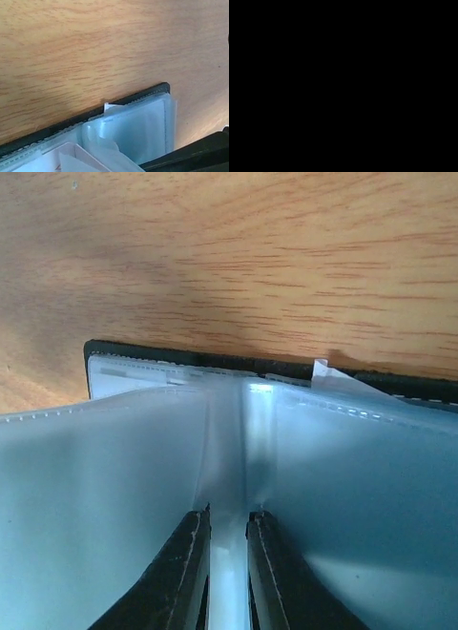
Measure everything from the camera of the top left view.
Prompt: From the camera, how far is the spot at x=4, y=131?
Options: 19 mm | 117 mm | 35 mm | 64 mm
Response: 117 mm

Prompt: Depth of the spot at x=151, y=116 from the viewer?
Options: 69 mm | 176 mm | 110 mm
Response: 176 mm

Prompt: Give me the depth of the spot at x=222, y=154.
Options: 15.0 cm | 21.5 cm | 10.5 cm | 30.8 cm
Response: 15.0 cm

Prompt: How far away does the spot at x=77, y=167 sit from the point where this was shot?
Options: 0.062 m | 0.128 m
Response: 0.128 m

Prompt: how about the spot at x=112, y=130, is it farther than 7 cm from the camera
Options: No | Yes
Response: Yes

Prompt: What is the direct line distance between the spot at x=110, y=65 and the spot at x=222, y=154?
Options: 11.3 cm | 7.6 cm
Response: 7.6 cm

